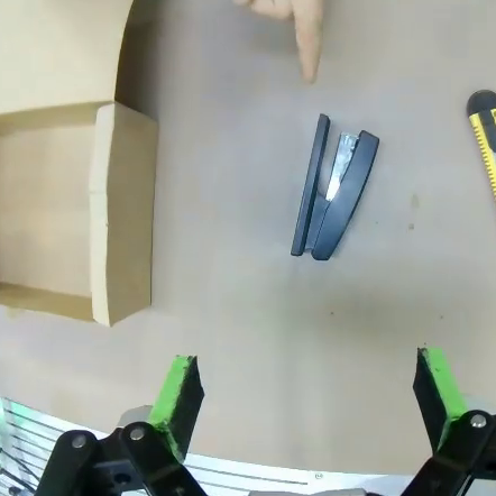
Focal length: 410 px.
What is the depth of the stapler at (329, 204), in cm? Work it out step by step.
Physical size: about 10.9 cm
Edges: (316, 259), (348, 133)
Size in the image = sqrt((348 - 316)^2 + (259 - 133)^2) = 130 px
Depth = focal length * physical size / size in the image = 410 * 10.9 / 130 = 34.4 cm
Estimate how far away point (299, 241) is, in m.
0.332
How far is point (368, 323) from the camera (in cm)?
36.3
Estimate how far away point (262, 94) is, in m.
0.353
